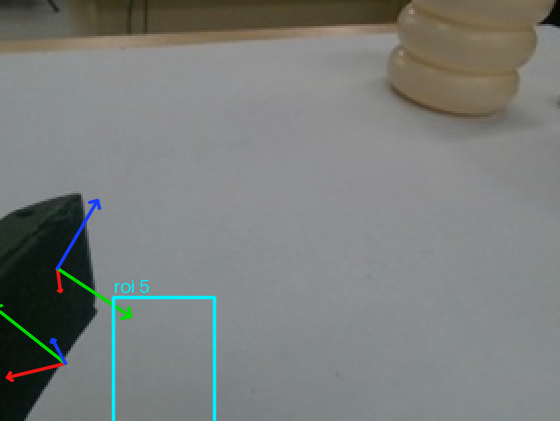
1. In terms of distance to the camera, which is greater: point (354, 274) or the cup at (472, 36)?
the cup at (472, 36)
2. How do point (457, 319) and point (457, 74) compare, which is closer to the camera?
point (457, 319)
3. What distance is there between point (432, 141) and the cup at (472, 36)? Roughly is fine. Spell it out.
seventy-eight millimetres
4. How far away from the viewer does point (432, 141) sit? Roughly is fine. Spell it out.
three hundred twenty-eight millimetres
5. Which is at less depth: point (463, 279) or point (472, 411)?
point (472, 411)
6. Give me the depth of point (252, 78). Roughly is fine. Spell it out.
three hundred eighty-seven millimetres
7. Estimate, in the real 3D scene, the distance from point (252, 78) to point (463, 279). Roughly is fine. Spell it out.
two hundred forty-three millimetres
